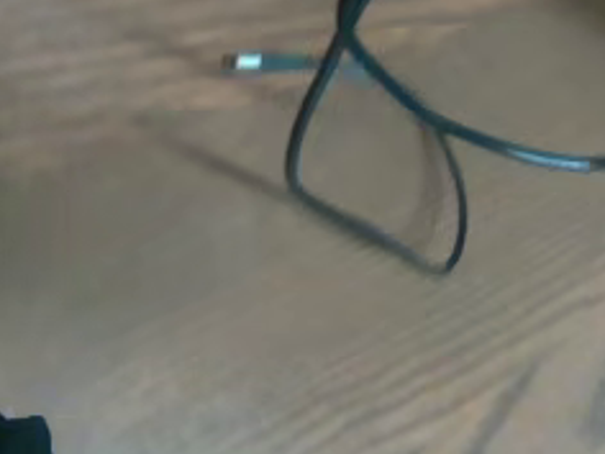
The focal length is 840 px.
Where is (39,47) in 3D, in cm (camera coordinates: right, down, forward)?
(-11.3, -8.0, 38.2)

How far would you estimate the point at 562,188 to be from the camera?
46.0 cm

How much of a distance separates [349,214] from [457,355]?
0.282ft

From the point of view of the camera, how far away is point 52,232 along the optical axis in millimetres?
358

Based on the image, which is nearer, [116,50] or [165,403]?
[165,403]

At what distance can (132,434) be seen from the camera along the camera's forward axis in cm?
34.4

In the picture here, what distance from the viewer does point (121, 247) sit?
36.6 centimetres

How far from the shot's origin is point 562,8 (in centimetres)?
50.9

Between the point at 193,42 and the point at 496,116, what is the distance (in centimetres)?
17.1

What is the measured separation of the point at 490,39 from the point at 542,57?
0.120 ft

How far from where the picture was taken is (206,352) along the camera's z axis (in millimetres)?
363

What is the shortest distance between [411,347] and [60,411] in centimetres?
15.4

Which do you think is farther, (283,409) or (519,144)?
(519,144)

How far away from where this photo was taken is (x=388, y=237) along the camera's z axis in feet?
1.350

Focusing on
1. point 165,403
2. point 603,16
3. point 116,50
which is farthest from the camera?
point 603,16

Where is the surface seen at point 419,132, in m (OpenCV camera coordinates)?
(0.063, -0.051, 0.438)

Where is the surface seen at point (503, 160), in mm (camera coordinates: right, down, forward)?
(112, -37, 451)

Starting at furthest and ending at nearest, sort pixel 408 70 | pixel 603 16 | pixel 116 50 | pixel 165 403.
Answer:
pixel 603 16 → pixel 408 70 → pixel 116 50 → pixel 165 403

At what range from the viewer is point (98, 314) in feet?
1.162

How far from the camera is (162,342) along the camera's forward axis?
0.359 meters

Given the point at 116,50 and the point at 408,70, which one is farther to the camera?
the point at 408,70

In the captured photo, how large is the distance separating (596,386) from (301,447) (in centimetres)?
16.4

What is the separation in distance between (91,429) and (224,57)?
180mm
